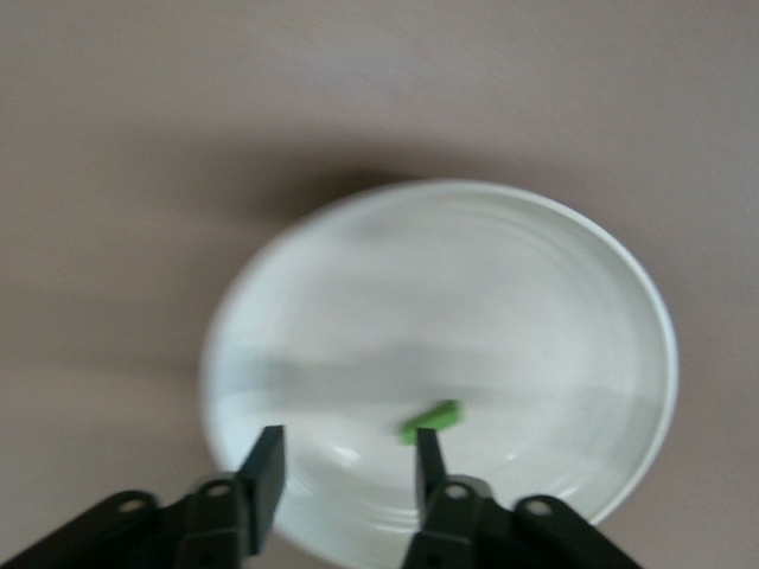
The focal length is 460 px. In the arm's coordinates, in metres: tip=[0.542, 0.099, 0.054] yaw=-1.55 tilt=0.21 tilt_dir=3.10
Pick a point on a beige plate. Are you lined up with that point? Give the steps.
Beige plate: pixel (569, 285)
Spot straight below the gripper: (359, 377)
Error right in the image ≈ 0.092 m
Error up in the image ≈ 0.045 m
Image right, in the arm's axes = (cos(yaw), sin(yaw)) = (cos(-1.55), sin(-1.55)) = (0.021, -1.000)
Image up, in the arm's axes = (-sin(yaw), cos(yaw)) = (1.000, 0.021)
Move = error right * image right + error up * image up = 0.092 * (0.021, -1.000) + 0.045 * (1.000, 0.021) = (0.047, -0.091) m
Goal = tip + move = (0.542, 0.099) + (0.047, -0.091) = (0.589, 0.008) m
Distance to move = sqrt(0.047^2 + (-0.091)^2) = 0.102 m
Lined up (within 0.02 m)? 0.102 >= 0.02, so no
